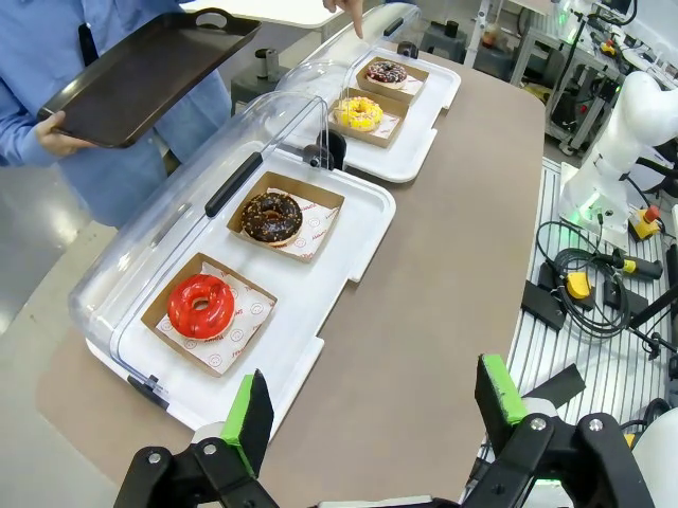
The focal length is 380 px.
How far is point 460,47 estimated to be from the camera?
82.10 inches

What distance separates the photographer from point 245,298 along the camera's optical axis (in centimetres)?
51.8

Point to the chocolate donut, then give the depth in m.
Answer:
[271,216], 0.574 m

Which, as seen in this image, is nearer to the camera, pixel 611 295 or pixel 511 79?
pixel 611 295

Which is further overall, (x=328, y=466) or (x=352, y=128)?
(x=352, y=128)

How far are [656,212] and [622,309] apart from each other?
0.329 m

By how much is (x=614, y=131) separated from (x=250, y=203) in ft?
2.658

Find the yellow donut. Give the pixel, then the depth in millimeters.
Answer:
(357, 113), 718 millimeters

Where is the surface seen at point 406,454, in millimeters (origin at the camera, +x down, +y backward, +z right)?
(245, -433, 86)

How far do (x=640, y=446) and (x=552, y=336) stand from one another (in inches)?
11.75

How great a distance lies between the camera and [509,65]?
6.744ft

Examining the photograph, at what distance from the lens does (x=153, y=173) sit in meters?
0.615

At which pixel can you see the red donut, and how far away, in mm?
[201, 304], 501 mm

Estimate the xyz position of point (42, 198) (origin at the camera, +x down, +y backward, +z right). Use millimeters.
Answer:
(-340, -1701, -1664)

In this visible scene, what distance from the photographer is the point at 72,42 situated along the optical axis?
15.73 inches

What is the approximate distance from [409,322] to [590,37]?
2.436 meters

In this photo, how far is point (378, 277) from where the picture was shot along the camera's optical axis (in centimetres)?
56.5

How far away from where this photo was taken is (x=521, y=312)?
70.9 cm

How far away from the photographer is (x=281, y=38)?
97.81 inches

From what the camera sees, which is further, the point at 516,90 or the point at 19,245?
the point at 19,245
